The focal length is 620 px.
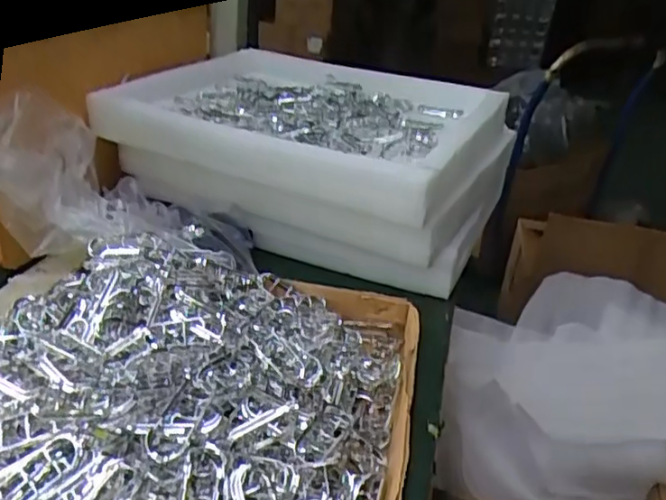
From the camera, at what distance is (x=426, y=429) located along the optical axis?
0.422 metres

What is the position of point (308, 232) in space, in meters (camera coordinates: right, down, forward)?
(-0.024, -0.017, 0.586)

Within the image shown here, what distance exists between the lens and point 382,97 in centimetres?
69.8

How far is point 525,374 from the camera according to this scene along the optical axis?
1.014 meters

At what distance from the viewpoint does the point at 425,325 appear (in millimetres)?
519

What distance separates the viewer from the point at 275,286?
50.3 cm

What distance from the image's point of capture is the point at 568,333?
1084 mm

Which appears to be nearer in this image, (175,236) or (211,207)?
(175,236)

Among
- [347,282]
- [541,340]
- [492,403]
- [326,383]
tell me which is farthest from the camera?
[541,340]

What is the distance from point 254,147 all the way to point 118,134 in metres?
0.148

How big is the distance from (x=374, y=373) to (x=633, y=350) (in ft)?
2.540

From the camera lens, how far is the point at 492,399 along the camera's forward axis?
32.76 inches

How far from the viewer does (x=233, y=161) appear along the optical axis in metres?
0.560

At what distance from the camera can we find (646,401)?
3.094 ft

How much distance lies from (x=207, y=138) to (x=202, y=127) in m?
0.010

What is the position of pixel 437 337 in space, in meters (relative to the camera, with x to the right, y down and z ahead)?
(0.087, 0.073, 0.516)

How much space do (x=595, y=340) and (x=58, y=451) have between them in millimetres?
973

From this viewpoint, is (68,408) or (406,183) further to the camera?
(406,183)

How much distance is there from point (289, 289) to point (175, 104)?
255 millimetres

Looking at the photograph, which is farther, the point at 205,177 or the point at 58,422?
the point at 205,177

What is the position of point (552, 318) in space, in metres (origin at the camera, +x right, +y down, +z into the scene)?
(0.400, 0.124, 1.120)

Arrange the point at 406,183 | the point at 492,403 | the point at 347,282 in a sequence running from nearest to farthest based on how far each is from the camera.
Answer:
1. the point at 406,183
2. the point at 347,282
3. the point at 492,403
